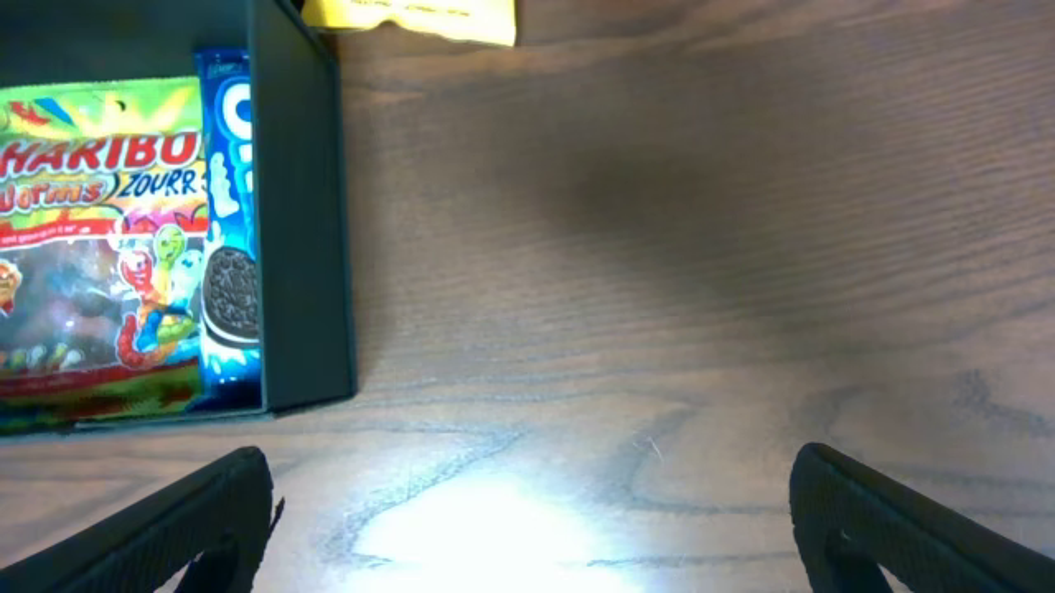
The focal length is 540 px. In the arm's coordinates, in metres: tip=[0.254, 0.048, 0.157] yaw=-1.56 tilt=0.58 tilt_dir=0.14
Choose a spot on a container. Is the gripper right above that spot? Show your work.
Container: at (305, 214)
Spot straight below the gripper: (550, 414)
Error right in the image: about -0.107 m
Error up in the image: about 0.089 m
Image right, in the arm's axes = (cos(yaw), sin(yaw)) = (cos(-1.56), sin(-1.56)) = (0.011, -1.000)
Image up, in the arm's axes = (-sin(yaw), cos(yaw)) = (1.000, 0.011)
Move = error right * image right + error up * image up = -0.107 * (0.011, -1.000) + 0.089 * (1.000, 0.011) = (0.088, 0.108) m
Target = tip + move = (0.254, 0.048) + (0.088, 0.108) = (0.342, 0.156) m
Distance to move = sqrt(0.088^2 + 0.108^2) = 0.139 m
Lined up (within 0.02 m)? 0.139 >= 0.02, so no
